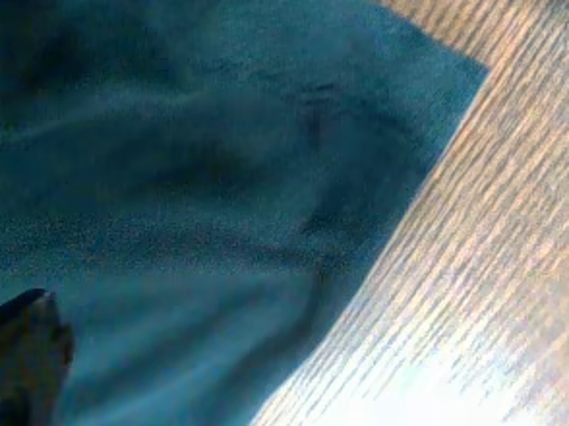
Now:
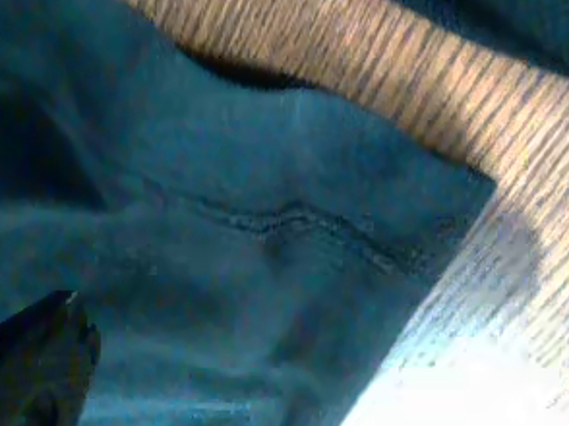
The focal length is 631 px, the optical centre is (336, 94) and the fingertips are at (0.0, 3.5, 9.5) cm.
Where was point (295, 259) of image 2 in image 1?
[328, 136]
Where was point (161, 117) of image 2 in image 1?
[233, 4]
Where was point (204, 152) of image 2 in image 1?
[264, 32]
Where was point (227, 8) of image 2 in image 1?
out of view
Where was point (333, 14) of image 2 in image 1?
out of view
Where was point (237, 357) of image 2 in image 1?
[276, 228]
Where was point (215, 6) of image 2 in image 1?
out of view
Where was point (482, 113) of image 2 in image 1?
[478, 13]
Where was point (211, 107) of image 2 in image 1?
out of view
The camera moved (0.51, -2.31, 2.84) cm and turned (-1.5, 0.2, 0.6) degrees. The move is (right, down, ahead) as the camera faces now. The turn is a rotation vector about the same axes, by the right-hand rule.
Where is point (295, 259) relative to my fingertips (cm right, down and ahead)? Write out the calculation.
Match in image 1: (328, 136)
Lens distortion: small
With the camera's turn undone = (328, 136) rotated by (1.5, -0.2, -0.6) degrees = (326, 120)
Disparity in y = 120 - 259 = -139 px
Pixels from centre = 120 - 94 = 26 px
Depth = (focal length * move down - pixels from centre * move ahead) / disparity = (631 * (-2.31) - 26 * 2.84) / (-139) = (-1457.61 - 73.84) / (-139) = -1531.45 / (-139) = 11.0 cm
Right of the camera = (x - centre x) * depth / focal length = (295 - 336) * 11.0 / 631 = -0.7 cm
Down from the camera = (y - centre y) * depth / focal length = (259 - 94) * 11.0 / 631 = 2.9 cm
From the fingertips = (right, down, depth) - fingertips = (-0.7, 2.9, 11.0) - (0.0, 3.5, 9.5) = (-0.7, -0.6, 1.5) cm
Between the fingers? no
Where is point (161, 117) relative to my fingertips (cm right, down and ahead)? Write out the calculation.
Match in image 1: (233, 4)
Lens distortion: small
With the camera's turn undone = (233, 4) rotated by (1.5, -0.2, -0.6) degrees = (229, -12)
Disparity in y = -12 - 117 = -129 px
Pixels from centre = -12 - 94 = -106 px
Depth = (focal length * move down - pixels from centre * move ahead) / disparity = (631 * (-2.31) - (-106) * 2.84) / (-129) = (-1457.61 - (-301.04)) / (-129) = -1156.57 / (-129) = 9.0 cm
Right of the camera = (x - centre x) * depth / focal length = (161 - 336) * 9.0 / 631 = -2.5 cm
Down from the camera = (y - centre y) * depth / focal length = (117 - 94) * 9.0 / 631 = 0.3 cm
From the fingertips = (right, down, depth) - fingertips = (-2.5, 0.3, 9.0) - (0.0, 3.5, 9.5) = (-2.5, -3.2, -0.5) cm
Between the fingers? no
